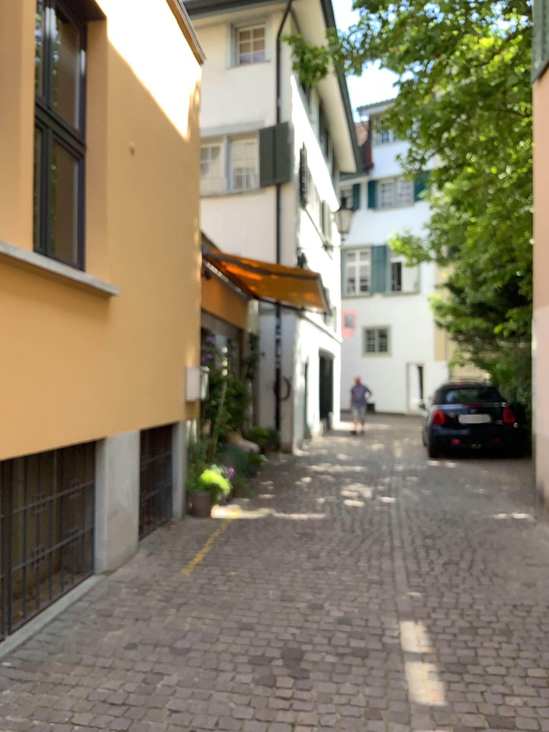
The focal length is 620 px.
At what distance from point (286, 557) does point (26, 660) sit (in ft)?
7.38

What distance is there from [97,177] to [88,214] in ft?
0.97

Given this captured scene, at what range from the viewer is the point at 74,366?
3.94 metres

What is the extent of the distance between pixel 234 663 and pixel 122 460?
2045 mm

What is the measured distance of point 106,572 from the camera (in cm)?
443

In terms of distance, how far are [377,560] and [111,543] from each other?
2.05 m

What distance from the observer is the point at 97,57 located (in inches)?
178

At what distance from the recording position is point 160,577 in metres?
4.34

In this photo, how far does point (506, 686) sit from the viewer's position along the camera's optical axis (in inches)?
115

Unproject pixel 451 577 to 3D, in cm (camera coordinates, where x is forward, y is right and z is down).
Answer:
(443, 127, 154)

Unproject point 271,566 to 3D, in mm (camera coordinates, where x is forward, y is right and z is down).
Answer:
(4664, -30, 1532)

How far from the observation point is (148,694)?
2771mm

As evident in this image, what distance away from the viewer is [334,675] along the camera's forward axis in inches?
118

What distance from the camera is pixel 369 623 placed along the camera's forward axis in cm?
361

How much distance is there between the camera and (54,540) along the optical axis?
3939mm

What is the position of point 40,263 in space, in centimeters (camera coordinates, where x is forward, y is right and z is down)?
(344, -131, -56)
